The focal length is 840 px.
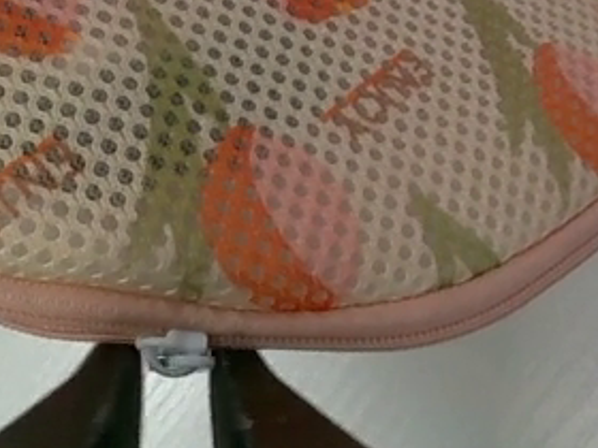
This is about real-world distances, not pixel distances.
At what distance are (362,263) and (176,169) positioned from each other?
1.23 inches

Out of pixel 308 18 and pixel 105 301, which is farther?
pixel 308 18

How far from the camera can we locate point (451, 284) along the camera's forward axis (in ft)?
0.442

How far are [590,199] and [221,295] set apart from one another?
6.9 centimetres

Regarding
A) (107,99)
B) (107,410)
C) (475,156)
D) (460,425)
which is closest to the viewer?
(107,410)

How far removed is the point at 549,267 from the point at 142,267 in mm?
71

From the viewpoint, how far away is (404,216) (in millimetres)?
133

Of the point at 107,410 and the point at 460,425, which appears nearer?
the point at 107,410

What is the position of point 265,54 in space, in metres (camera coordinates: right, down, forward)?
(-0.005, -0.027, 0.133)

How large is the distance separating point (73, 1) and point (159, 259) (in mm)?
41

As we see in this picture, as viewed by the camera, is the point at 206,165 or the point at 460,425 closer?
the point at 206,165

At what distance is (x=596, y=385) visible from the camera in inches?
8.21

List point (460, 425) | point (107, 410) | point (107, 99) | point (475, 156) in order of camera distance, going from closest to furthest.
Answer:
1. point (107, 410)
2. point (107, 99)
3. point (475, 156)
4. point (460, 425)

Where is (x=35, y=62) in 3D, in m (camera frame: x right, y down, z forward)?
(-0.038, -0.023, 0.116)

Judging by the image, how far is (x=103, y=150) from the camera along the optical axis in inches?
4.59

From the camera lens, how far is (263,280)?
12.1 cm

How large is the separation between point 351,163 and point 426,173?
0.51 inches

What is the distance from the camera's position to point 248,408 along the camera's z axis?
3.95 inches

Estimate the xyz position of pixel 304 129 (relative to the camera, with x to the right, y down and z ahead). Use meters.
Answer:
(0.001, -0.015, 0.130)

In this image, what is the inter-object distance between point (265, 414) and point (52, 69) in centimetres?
5.8

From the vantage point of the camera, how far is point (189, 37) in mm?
127

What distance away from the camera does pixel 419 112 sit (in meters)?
0.141

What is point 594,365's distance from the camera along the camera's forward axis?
20.9 centimetres
